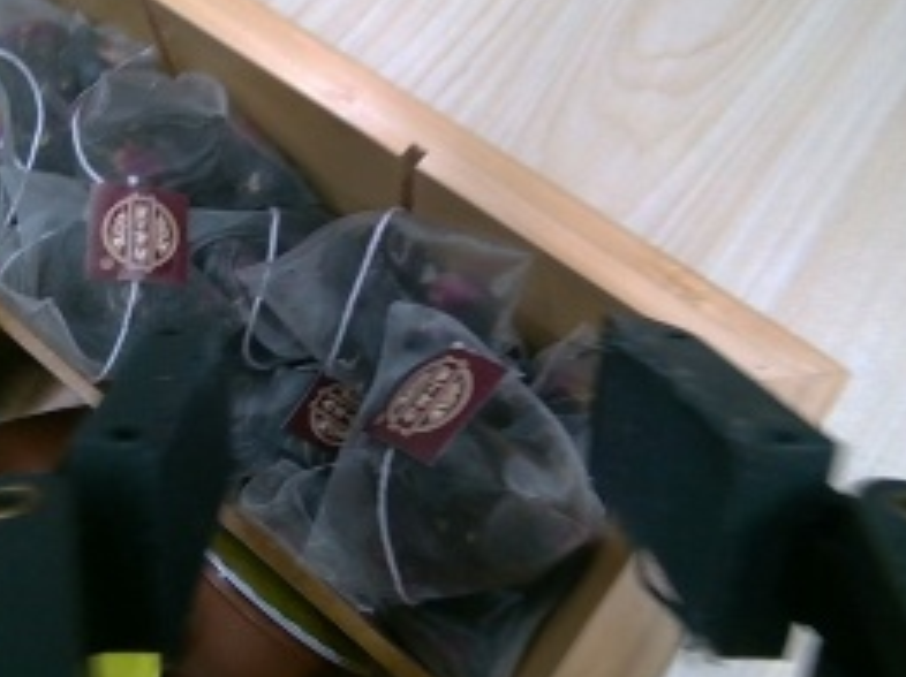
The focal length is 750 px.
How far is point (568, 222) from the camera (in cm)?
13.1
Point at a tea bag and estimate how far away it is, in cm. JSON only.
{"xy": [458, 506], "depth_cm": 12.3}
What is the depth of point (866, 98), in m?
0.223
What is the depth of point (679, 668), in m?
0.172
